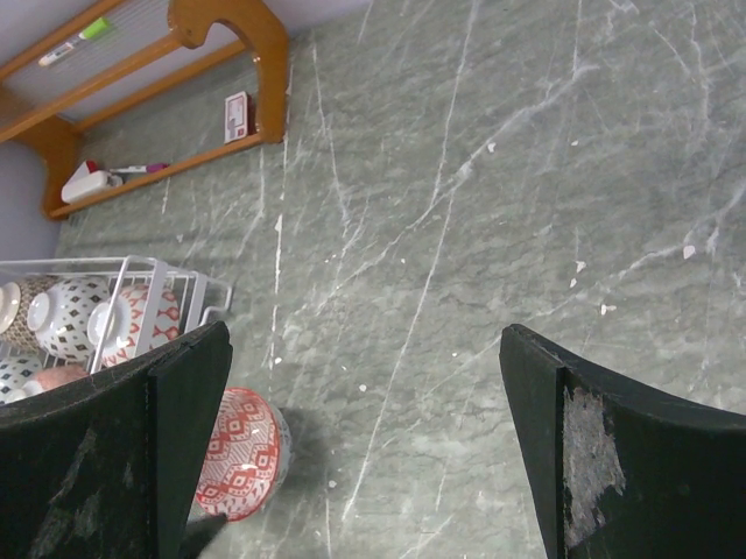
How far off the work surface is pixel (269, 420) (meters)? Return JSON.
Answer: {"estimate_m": 0.060}
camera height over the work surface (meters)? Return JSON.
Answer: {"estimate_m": 0.400}
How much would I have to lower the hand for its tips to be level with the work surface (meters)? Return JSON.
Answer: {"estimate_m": 0.270}
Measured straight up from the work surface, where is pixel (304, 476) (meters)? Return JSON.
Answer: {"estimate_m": 0.000}
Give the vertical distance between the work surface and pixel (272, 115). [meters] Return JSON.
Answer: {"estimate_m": 0.023}
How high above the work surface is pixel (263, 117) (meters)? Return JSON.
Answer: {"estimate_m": 0.035}
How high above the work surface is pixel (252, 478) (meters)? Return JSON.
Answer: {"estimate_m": 0.064}
